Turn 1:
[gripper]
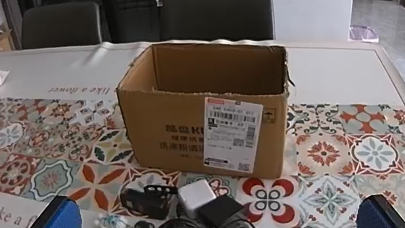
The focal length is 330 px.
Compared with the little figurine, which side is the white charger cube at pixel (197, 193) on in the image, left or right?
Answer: right
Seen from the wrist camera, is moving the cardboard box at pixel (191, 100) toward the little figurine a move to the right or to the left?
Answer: left
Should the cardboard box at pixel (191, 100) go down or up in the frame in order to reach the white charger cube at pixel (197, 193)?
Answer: down
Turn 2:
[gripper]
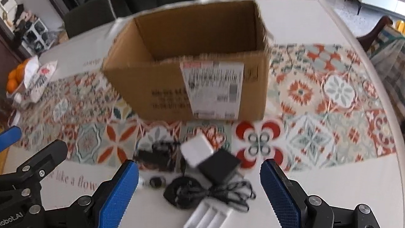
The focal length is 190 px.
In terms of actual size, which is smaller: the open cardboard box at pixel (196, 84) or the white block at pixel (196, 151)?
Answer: white block
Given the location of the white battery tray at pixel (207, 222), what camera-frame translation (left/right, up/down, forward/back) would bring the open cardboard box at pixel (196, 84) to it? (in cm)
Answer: 1.6 right, then 19.8 down, then 0.5 forward
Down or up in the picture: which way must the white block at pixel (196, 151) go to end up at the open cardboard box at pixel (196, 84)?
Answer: up
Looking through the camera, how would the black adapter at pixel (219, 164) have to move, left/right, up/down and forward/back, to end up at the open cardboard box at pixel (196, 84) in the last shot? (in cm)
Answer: 3.2 left, then 11.2 up, then 2.5 back
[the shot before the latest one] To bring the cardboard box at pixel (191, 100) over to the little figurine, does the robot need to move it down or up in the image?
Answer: down
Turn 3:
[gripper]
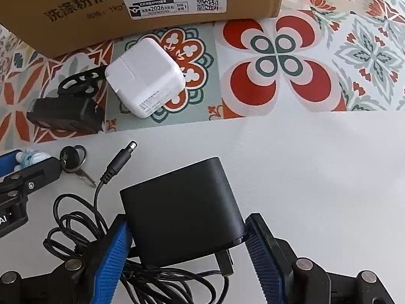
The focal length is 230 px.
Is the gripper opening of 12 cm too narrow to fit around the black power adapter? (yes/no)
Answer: no
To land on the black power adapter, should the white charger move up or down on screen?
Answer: down
